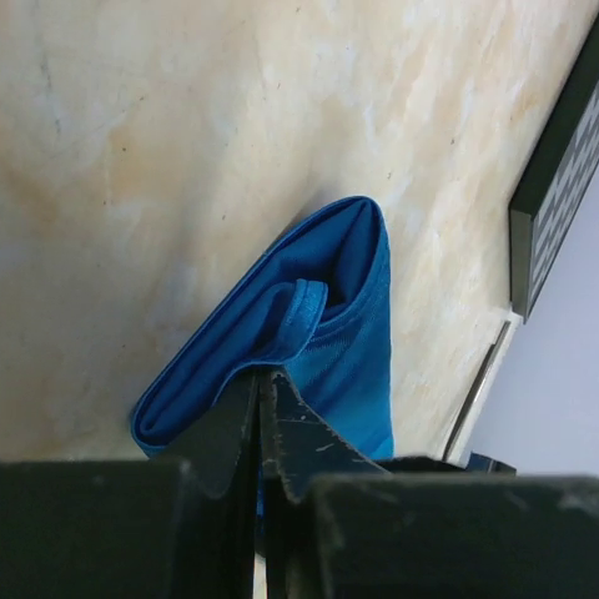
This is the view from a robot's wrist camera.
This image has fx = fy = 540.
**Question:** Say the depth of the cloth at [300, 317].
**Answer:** Depth: 14.1 cm.

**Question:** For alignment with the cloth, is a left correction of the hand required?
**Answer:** no

